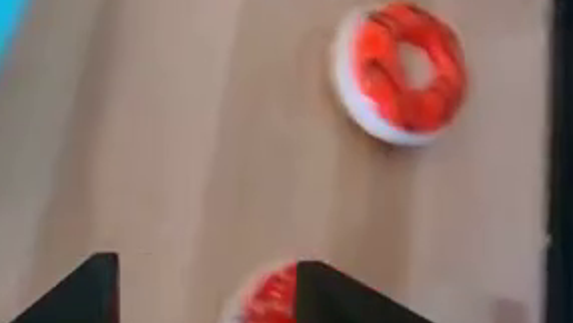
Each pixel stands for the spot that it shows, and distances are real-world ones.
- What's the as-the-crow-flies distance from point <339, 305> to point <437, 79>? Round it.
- About 19 centimeters.
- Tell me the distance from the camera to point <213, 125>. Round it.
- About 23 centimeters.
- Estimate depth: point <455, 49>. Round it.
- About 28 centimeters.
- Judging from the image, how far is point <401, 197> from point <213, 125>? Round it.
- About 9 centimeters.
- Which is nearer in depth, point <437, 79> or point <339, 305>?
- Point <339, 305>.
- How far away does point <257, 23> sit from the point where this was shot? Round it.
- About 25 centimeters.
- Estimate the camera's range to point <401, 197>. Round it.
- About 27 centimeters.
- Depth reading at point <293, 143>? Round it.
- About 25 centimeters.
